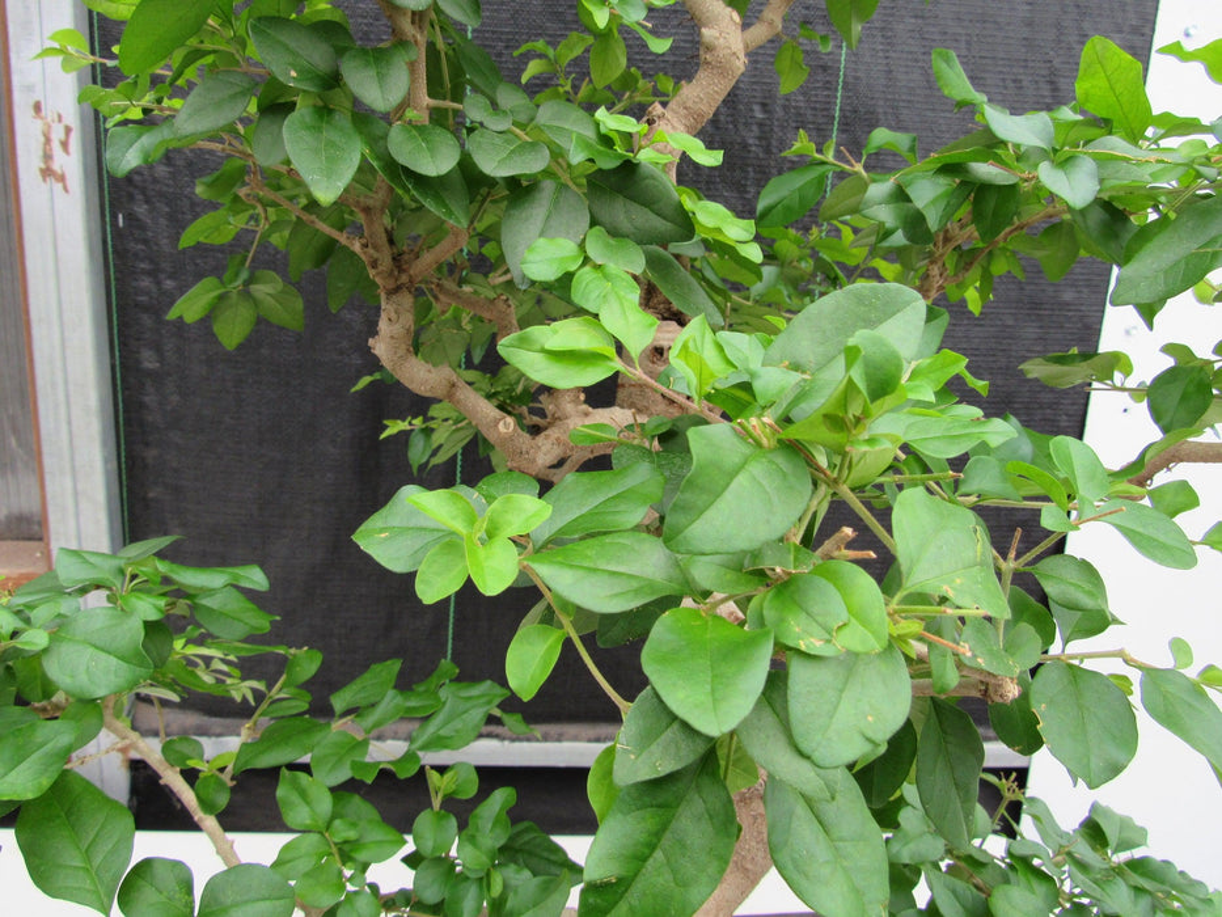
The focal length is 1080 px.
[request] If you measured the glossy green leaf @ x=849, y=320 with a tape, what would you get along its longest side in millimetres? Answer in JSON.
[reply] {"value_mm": 53}
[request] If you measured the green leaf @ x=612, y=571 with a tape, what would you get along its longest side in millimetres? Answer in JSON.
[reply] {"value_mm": 48}
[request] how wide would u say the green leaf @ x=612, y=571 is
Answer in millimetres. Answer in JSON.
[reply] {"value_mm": 25}
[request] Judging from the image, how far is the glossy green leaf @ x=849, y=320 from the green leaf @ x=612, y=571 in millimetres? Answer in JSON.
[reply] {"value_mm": 112}
